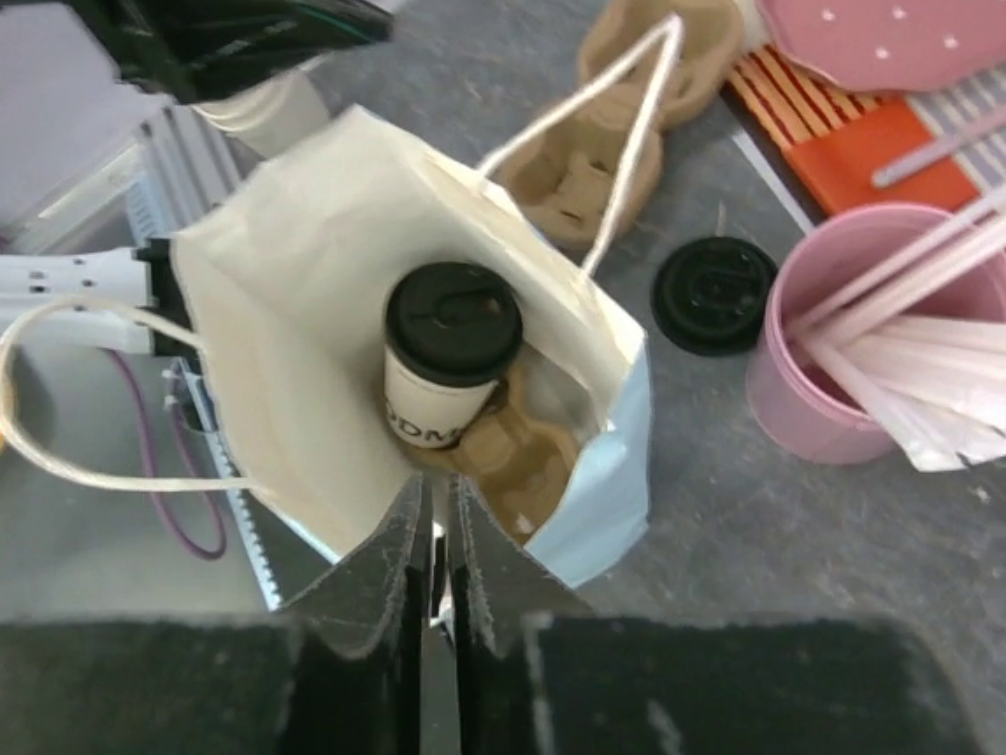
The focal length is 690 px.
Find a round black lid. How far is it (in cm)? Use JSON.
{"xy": [455, 322], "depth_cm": 41.6}
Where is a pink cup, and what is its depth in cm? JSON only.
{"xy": [801, 409], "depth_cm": 35.7}
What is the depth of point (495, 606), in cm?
8.0
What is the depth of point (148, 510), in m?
0.618
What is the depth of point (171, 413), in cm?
63.0
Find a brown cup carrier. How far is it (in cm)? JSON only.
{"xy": [517, 455], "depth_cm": 47.3}
